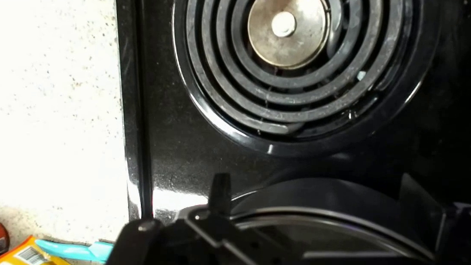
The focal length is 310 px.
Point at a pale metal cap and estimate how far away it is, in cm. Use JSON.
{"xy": [287, 43], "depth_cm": 20.9}
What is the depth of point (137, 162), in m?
0.281
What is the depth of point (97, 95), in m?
0.348
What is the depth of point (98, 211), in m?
0.386
